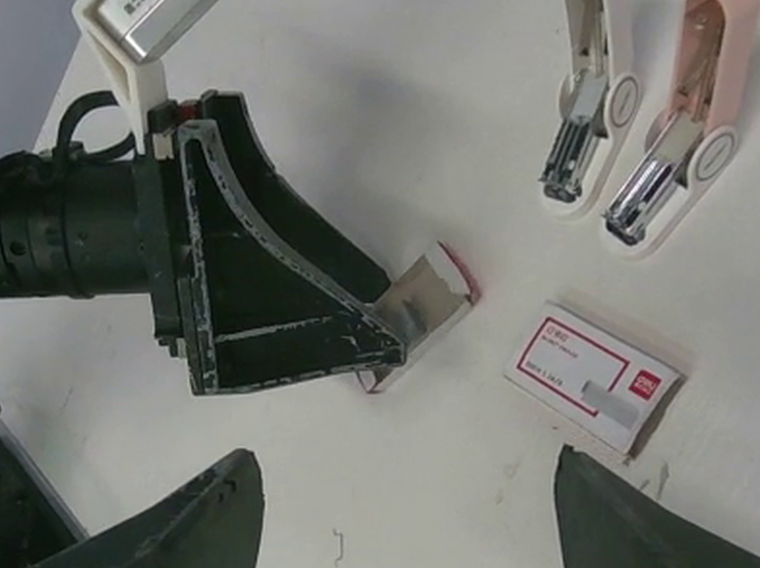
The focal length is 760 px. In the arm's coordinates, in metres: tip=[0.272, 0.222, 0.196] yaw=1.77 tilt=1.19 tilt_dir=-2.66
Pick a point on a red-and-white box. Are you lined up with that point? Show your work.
Red-and-white box: pixel (600, 381)
Going straight down, the gripper lands at: (676, 506)
Gap right in the picture ≈ -0.023 m
Gap up in the picture ≈ 0.051 m
Picture right, in the arm's axes = (cos(yaw), sin(yaw)) = (cos(1.77), sin(1.77)) = (-0.198, 0.980)
Picture up, in the arm's axes = (-sin(yaw), cos(yaw)) = (-0.980, -0.198)
Move = gap right · picture right + gap up · picture up = -0.023 · (-0.198, 0.980) + 0.051 · (-0.980, -0.198) = (-0.045, -0.033) m
Goal = tip + move = (0.272, 0.222) + (-0.045, -0.033) = (0.227, 0.189) m
Length of the move = √((-0.045)² + (-0.033)²) = 0.056 m
Lined up (within 0.02 m)? 0.056 ≥ 0.02, so no
